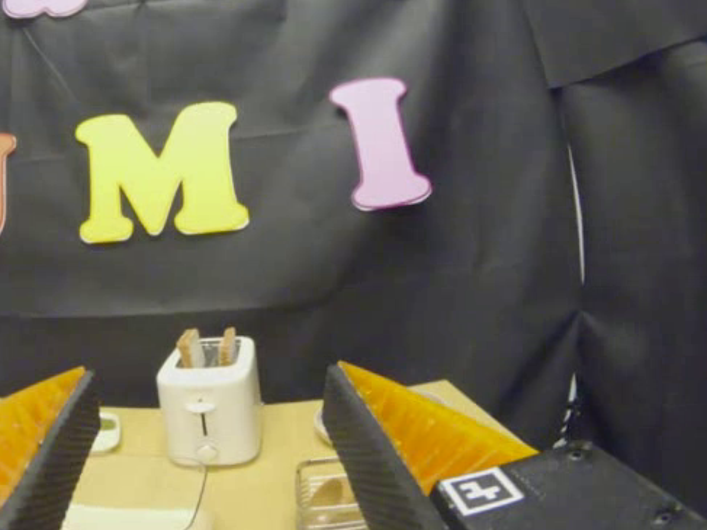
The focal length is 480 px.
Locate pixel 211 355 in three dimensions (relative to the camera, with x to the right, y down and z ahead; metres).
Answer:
(-0.196, 0.151, 0.643)

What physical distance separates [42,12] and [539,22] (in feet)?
3.88

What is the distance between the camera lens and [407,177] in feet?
3.00

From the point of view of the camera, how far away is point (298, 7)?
0.88m

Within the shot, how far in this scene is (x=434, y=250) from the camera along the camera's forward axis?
95.5cm

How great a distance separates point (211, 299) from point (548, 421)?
0.91 metres

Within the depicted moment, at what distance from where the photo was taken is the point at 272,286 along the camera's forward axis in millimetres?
898

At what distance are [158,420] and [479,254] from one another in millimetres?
712

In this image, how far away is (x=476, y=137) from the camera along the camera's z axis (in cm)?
94.9

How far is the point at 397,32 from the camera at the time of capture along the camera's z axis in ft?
2.97

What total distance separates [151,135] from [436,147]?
1.941 feet

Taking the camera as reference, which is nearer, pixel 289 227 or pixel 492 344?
pixel 289 227

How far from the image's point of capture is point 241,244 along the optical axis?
888mm

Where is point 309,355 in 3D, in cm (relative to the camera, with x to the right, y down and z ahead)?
(-7.9, 20.5, 92.9)

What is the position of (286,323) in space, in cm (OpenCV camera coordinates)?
(-12.6, 13.0, 91.2)

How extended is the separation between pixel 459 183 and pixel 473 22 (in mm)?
430

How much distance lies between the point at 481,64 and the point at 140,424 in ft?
3.47

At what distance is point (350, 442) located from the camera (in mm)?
131

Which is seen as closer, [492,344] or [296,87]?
[296,87]

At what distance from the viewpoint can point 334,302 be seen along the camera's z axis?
3.042 ft
